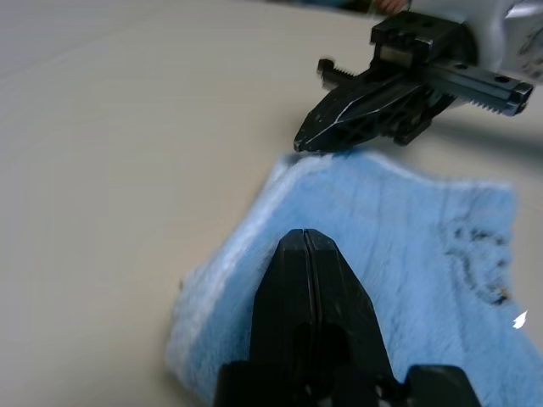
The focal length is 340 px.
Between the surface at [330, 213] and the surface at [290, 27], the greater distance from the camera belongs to the surface at [290, 27].
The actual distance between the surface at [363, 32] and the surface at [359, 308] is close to 53.1 centimetres.
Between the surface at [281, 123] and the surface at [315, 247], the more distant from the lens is the surface at [281, 123].
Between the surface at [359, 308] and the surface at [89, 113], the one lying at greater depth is the surface at [89, 113].
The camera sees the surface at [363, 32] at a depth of 51.2 centimetres.
